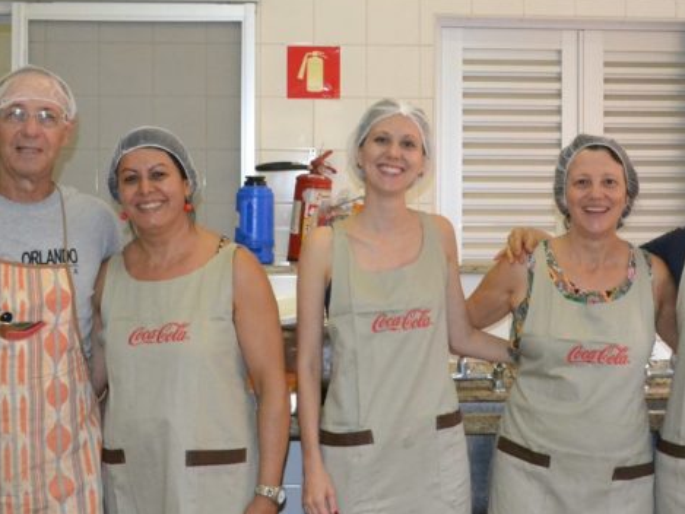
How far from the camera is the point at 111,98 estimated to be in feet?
15.3

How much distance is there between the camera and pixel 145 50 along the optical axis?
464cm

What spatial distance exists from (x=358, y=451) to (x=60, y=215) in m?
0.76

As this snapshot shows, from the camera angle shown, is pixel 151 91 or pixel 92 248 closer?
pixel 92 248

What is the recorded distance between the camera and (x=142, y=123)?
15.3ft

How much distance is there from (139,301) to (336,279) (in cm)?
39

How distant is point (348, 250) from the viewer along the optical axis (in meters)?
2.20

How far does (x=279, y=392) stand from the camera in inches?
82.1

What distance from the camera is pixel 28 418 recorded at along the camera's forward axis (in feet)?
6.56

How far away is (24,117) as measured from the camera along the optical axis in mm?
2094

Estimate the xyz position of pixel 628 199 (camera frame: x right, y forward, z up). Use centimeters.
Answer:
(61, 226, 12)

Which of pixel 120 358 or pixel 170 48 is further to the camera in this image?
pixel 170 48

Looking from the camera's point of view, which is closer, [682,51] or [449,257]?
[449,257]

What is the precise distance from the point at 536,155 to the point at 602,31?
24.7 inches

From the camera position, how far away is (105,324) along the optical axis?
2.10m

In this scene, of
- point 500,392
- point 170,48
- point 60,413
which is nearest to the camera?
point 60,413

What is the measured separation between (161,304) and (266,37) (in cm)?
265

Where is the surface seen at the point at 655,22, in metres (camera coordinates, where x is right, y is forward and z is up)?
(1.39, 4.66, 1.04)

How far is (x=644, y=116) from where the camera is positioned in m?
4.76

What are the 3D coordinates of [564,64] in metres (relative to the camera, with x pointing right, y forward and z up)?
(0.99, 4.72, 0.86)

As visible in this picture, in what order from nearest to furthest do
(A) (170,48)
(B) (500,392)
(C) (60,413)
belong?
(C) (60,413)
(B) (500,392)
(A) (170,48)

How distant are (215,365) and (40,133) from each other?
1.85 ft

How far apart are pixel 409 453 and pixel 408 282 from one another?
13.6 inches
